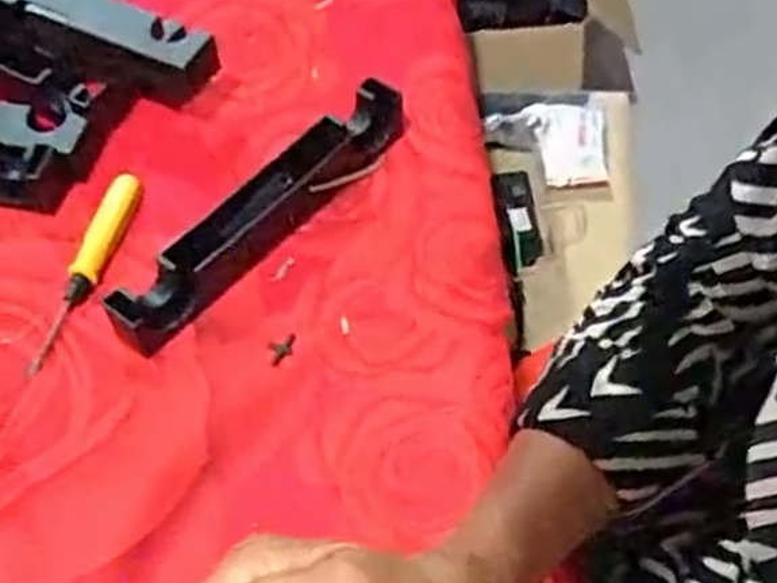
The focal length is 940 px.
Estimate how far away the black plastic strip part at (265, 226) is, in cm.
48.9
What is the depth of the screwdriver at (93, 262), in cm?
48.3
